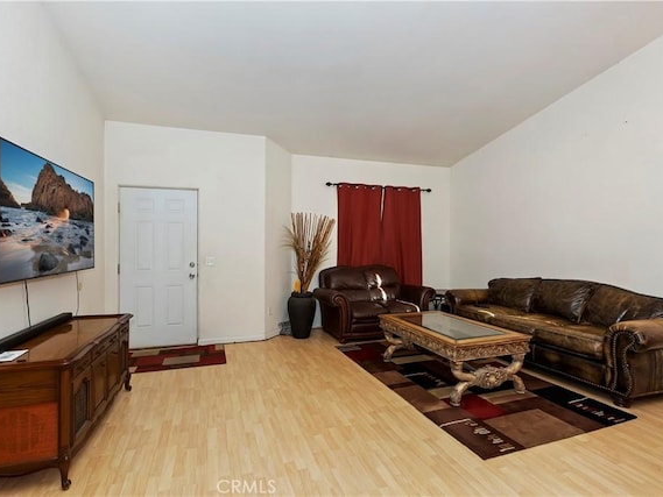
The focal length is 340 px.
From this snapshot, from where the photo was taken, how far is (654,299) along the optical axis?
10.3 feet

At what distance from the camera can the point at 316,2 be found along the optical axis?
98.2 inches

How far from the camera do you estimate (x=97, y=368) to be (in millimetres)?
2107

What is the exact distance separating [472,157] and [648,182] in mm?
2402

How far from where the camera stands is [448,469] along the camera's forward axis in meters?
1.93

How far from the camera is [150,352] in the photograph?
154 inches

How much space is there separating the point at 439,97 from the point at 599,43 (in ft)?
4.69

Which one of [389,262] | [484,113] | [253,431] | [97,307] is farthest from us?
[389,262]

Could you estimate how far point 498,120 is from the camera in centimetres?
453

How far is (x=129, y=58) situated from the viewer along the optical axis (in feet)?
9.67

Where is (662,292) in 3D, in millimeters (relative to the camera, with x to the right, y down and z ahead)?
(3063, 411, 3304)

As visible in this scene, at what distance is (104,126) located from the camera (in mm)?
3822

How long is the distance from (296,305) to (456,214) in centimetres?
322

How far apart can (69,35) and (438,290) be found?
5563 mm

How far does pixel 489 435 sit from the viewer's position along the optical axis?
226cm

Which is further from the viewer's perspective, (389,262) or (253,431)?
(389,262)

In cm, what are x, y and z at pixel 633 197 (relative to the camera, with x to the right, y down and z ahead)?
(300, -51, 353)

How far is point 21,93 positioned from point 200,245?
2331mm

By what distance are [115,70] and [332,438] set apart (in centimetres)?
357

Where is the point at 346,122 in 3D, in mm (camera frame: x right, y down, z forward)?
(180, -1554, 4252)

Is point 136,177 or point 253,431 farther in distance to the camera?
point 136,177

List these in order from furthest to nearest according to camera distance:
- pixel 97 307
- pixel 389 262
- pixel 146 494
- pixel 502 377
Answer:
1. pixel 389 262
2. pixel 97 307
3. pixel 502 377
4. pixel 146 494

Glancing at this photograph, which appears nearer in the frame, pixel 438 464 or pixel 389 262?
pixel 438 464
